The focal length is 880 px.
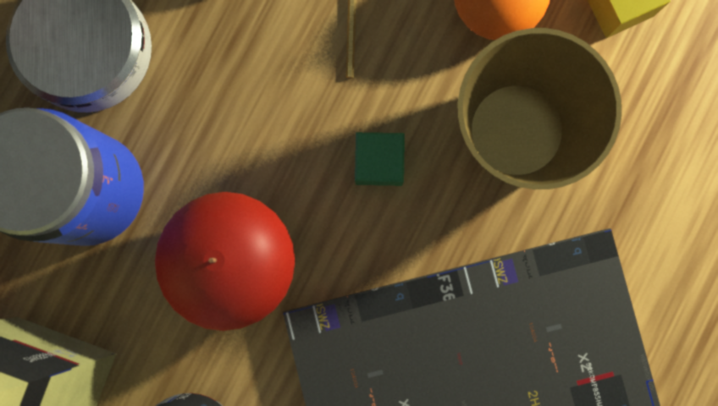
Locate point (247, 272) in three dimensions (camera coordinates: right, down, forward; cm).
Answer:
(-6.3, 3.9, 49.9)

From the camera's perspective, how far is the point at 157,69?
22.94 inches

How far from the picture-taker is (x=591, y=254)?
0.557 metres

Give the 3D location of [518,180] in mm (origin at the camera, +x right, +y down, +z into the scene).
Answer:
(91, -13, 504)

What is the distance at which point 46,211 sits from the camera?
18.26 inches

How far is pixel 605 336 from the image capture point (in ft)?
1.814

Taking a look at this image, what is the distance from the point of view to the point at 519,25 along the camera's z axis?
540mm

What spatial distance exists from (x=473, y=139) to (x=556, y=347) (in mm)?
142

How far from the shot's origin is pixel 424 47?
1.908 feet

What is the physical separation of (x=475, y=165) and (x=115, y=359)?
0.866ft

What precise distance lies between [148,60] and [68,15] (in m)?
0.056

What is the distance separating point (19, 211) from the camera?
46.4cm

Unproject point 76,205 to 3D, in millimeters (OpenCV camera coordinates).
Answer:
(-149, 2, 466)

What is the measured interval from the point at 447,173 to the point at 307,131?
0.312 feet

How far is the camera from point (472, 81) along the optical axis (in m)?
0.513

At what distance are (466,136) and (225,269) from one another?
6.07 inches

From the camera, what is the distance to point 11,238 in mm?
576

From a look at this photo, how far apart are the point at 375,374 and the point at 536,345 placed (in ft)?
0.335
